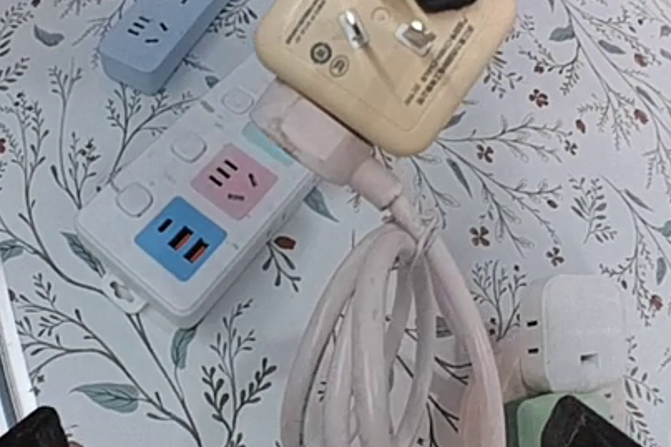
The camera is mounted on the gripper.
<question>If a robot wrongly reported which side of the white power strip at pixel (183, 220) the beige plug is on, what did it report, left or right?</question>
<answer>left</answer>
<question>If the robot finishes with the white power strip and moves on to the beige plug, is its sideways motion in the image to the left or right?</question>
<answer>right</answer>
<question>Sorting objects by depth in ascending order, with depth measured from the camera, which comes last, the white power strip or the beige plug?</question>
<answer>the white power strip</answer>
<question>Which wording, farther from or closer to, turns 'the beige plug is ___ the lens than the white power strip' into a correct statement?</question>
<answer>closer to</answer>
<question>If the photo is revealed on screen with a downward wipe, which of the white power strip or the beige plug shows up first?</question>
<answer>the beige plug</answer>
